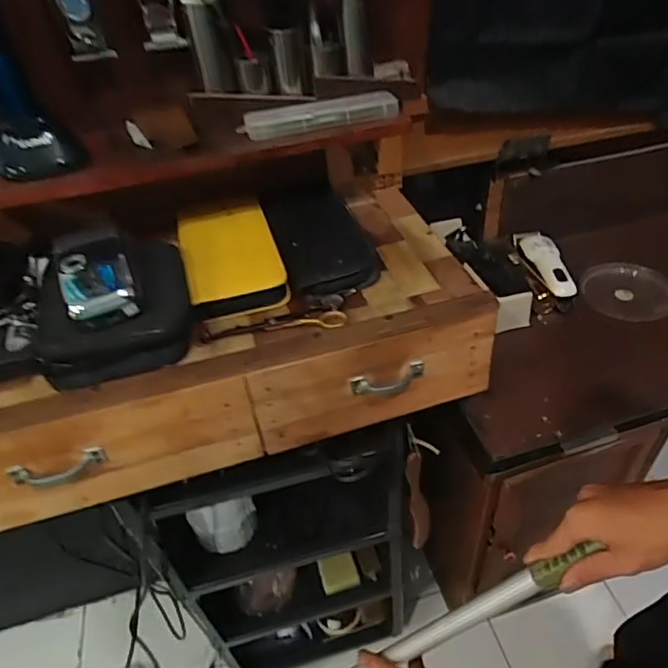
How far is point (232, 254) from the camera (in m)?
0.546
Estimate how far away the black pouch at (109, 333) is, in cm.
47.4
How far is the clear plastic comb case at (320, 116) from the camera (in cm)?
53.8
